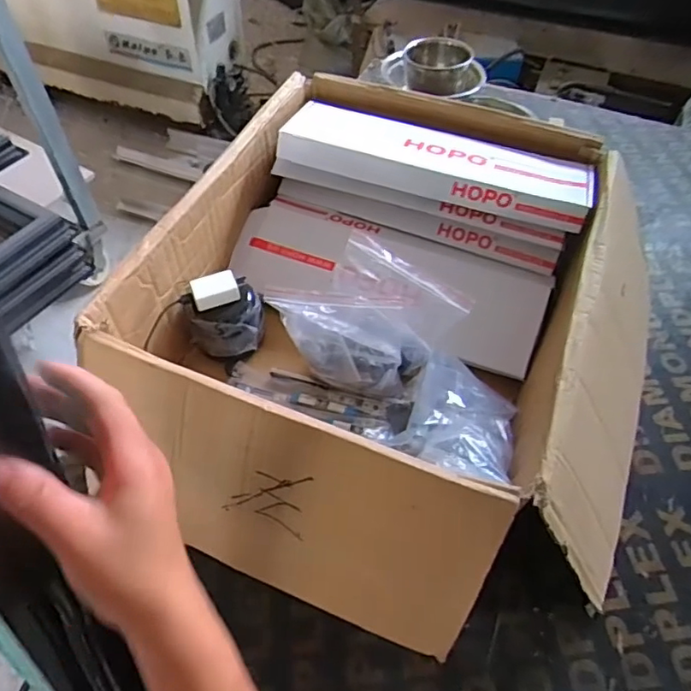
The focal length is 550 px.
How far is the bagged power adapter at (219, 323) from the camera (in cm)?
69.3
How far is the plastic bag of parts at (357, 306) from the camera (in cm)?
61.5
